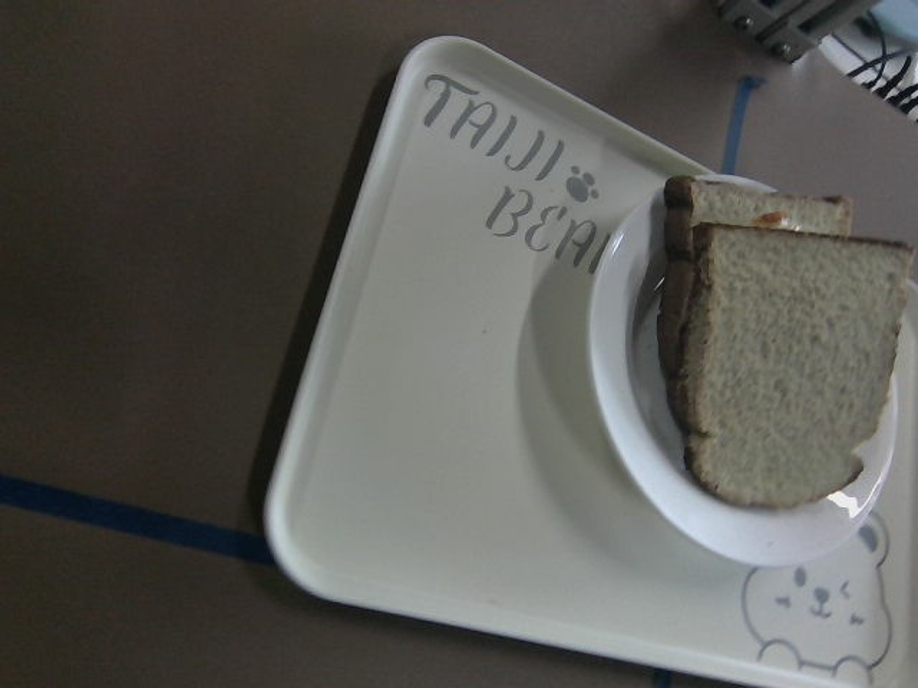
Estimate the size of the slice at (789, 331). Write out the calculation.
Real size ≈ 13.6 cm
Endpoints: (764, 505), (804, 232)
Size in the image = √((804 − 764)² + (505 − 232)²) = 276 px
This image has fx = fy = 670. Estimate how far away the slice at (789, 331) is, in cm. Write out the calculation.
Depth = focal length × real size ÷ size in the image = 670 × 13.6 ÷ 276 = 33.0 cm
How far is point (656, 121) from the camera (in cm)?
38.3
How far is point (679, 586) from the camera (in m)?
0.332
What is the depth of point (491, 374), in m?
0.313
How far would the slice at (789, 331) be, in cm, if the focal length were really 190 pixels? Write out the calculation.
Depth = focal length × real size ÷ size in the image = 190 × 13.6 ÷ 276 = 9.4 cm
